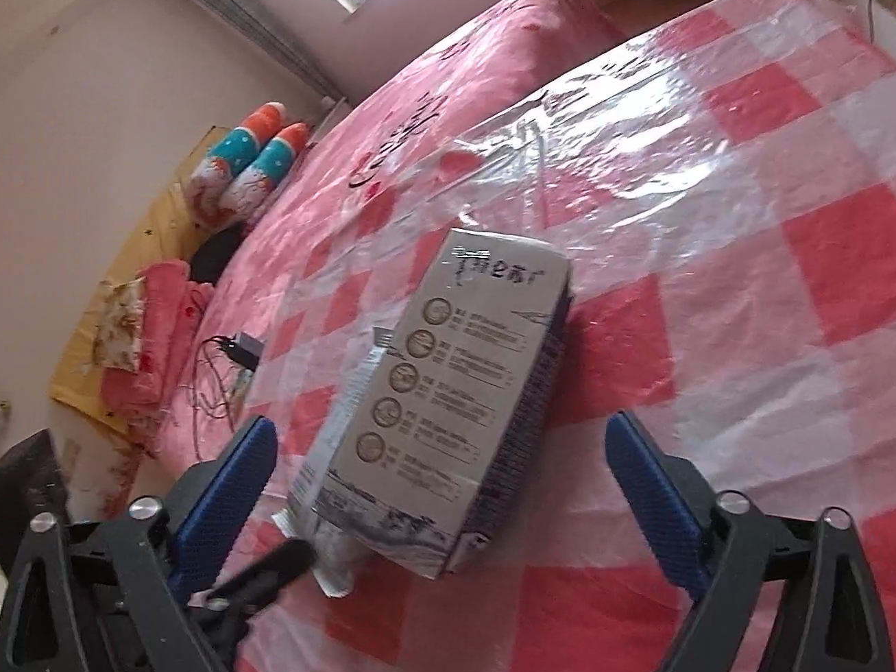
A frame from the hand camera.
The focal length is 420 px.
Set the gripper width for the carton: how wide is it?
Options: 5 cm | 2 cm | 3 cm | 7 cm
7 cm
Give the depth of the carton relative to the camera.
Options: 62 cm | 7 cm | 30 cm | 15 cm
15 cm
